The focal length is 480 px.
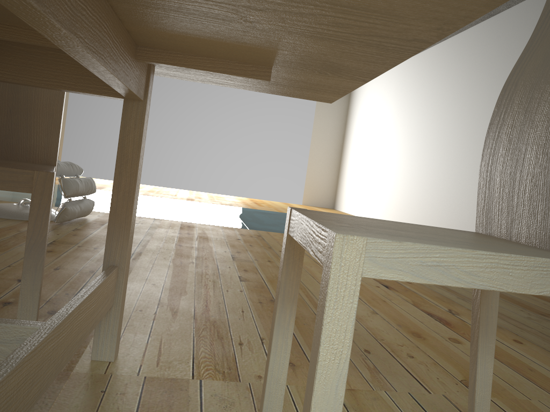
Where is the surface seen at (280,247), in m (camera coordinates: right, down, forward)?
(0.04, 0.39, 3.39)

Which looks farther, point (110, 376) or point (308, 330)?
point (308, 330)

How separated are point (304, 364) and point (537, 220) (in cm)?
74

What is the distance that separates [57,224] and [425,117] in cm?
471

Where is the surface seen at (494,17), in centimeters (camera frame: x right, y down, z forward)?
(227, -180, 492)

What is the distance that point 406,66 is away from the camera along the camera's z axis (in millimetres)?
6947

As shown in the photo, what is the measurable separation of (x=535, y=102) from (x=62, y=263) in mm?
1876

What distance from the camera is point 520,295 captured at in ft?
9.15

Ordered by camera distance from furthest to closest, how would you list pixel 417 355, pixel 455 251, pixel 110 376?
pixel 417 355, pixel 110 376, pixel 455 251

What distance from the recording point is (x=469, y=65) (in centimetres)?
527

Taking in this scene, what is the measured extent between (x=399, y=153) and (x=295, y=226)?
6194 mm

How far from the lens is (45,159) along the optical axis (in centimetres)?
138

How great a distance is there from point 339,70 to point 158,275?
1.43 m

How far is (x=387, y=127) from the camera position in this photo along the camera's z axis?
289 inches

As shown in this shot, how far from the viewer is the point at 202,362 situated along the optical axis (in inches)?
47.7

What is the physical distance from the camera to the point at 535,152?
818mm

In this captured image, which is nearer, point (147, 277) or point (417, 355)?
point (417, 355)

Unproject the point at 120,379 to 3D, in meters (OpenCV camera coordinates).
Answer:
(-0.34, 0.42, 1.06)

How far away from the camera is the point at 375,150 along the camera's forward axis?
7.73m

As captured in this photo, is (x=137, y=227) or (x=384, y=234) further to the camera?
(x=137, y=227)

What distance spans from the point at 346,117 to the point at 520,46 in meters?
5.10

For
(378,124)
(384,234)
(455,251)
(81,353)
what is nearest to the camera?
(455,251)

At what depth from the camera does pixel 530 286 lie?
2.04 ft
